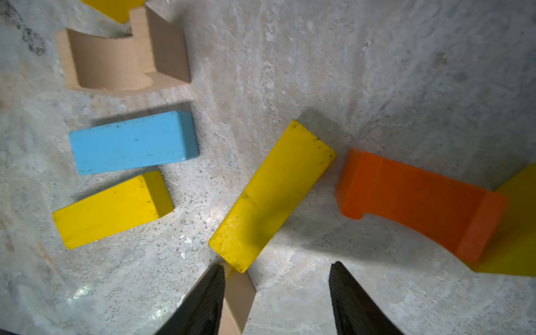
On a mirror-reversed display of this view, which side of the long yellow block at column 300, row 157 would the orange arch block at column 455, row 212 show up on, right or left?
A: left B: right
A

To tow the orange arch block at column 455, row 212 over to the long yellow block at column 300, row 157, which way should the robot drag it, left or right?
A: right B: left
B

